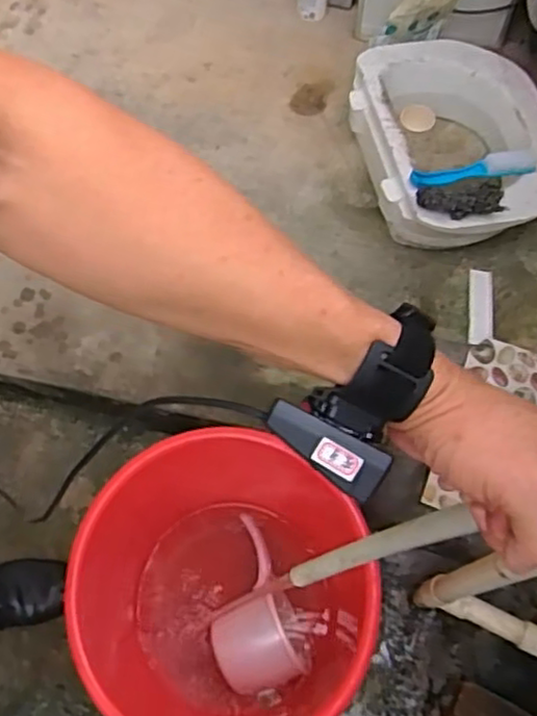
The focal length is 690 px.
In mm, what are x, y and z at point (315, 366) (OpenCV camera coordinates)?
(24, 4, 354)

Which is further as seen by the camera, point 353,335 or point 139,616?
point 139,616

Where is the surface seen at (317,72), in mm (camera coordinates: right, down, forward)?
(114, -662, 1549)

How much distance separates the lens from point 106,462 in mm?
1246

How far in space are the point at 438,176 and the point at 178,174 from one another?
1.021 m

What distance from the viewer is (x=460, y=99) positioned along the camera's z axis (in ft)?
4.540

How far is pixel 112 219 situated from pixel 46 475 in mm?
1039

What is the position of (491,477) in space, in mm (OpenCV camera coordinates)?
(104, 55, 336)

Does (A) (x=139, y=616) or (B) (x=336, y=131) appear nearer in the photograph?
(A) (x=139, y=616)

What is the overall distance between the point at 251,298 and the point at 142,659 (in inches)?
34.12

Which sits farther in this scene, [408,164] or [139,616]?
[408,164]

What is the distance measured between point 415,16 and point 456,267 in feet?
1.756

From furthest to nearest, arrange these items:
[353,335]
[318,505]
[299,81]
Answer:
[299,81] > [318,505] > [353,335]

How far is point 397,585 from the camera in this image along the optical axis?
3.864ft

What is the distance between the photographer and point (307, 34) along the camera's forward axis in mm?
1639

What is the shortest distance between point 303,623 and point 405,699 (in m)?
0.195

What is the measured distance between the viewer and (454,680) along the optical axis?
3.607ft

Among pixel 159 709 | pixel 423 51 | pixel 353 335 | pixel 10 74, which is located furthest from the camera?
pixel 423 51

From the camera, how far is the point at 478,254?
1.350 metres

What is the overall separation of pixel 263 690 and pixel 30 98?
983 mm

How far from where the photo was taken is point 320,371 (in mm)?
355

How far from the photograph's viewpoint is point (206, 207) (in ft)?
1.014

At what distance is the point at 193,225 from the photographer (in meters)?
0.305
